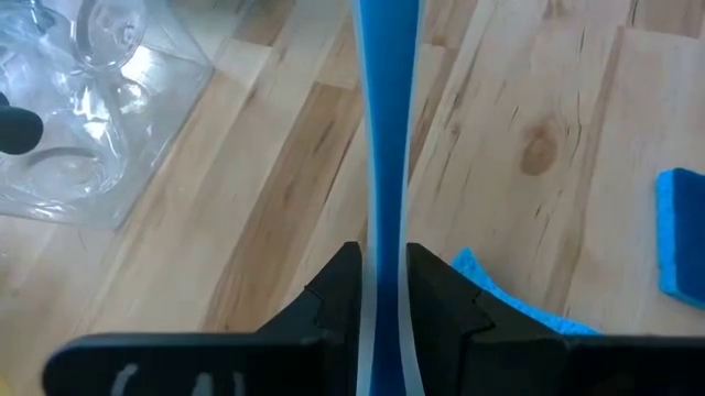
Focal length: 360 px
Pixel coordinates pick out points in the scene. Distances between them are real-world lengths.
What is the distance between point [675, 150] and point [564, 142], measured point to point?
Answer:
5.7 cm
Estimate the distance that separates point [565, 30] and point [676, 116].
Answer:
8.3 cm
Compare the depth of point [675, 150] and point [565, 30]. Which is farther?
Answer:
point [565, 30]
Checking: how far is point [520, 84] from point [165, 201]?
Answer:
24.5 cm
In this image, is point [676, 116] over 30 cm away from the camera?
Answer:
no
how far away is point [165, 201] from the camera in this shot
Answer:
24.1 cm
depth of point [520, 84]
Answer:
22.4 cm
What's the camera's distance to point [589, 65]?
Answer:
22.0 cm
